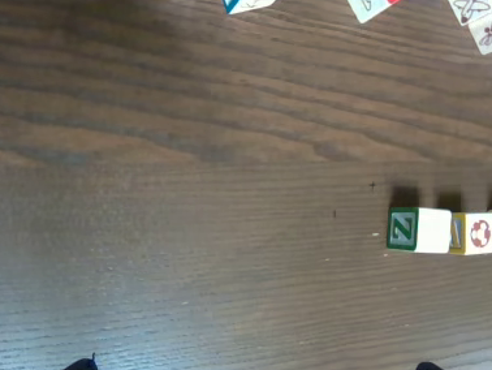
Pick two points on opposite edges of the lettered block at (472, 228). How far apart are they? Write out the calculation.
Actual span ≈ 2.9 cm
Opposite edges: (472, 214), (472, 254)
Apparent span = 254 − 214 = 40 px
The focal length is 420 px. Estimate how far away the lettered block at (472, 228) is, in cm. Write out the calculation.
Depth = focal length × actual span ÷ apparent span = 420 × 2.9 ÷ 40 = 30.4 cm
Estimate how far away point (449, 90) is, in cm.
33.1
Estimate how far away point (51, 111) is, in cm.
22.0
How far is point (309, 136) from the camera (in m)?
0.282
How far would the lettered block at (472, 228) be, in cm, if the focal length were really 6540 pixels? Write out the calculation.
Depth = focal length × actual span ÷ apparent span = 6540 × 2.9 ÷ 40 = 474.1 cm
